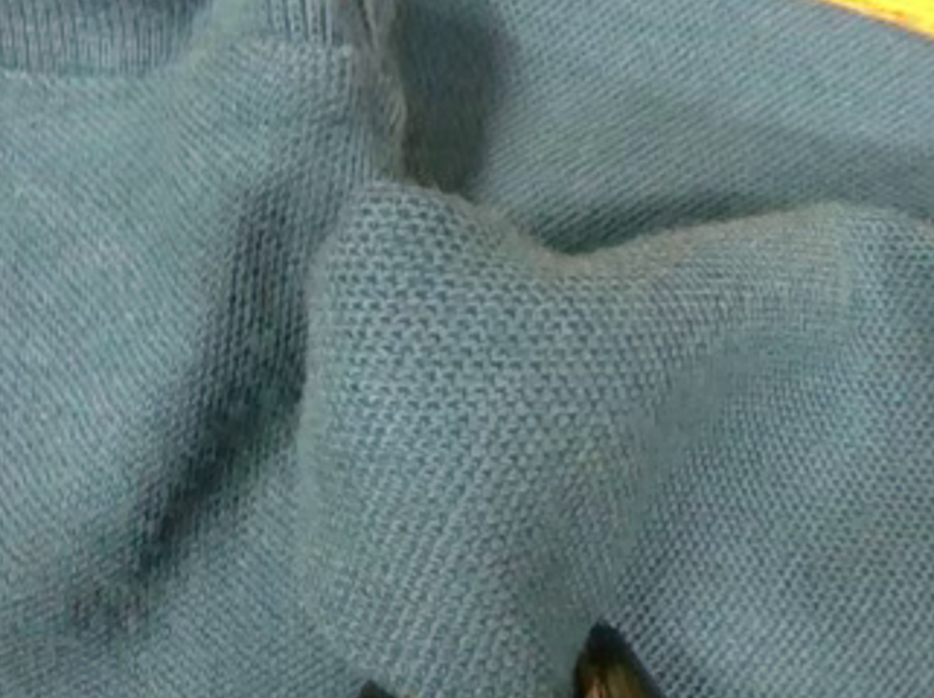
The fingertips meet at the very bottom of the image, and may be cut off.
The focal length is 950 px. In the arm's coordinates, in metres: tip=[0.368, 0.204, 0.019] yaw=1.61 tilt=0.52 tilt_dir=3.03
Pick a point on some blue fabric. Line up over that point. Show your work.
Blue fabric: at (260, 452)
Spot straight below the gripper: (523, 666)
Error right in the image ≈ -0.030 m
Error up in the image ≈ 0.020 m
Image right, in the arm's axes = (cos(yaw), sin(yaw)) = (cos(1.61), sin(1.61)) = (-0.039, 0.999)
Image up, in the arm's axes = (-sin(yaw), cos(yaw)) = (-0.999, -0.039)
Move = error right · image right + error up · image up = -0.030 · (-0.039, 0.999) + 0.020 · (-0.999, -0.039) = (-0.019, -0.031) m
Target = tip + move = (0.368, 0.204) + (-0.019, -0.031) = (0.349, 0.173) m
Distance to move = √((-0.019)² + (-0.031)²) = 0.036 m
Lined up before moving (within 0.02 m)? 0.036 ≥ 0.02, so no
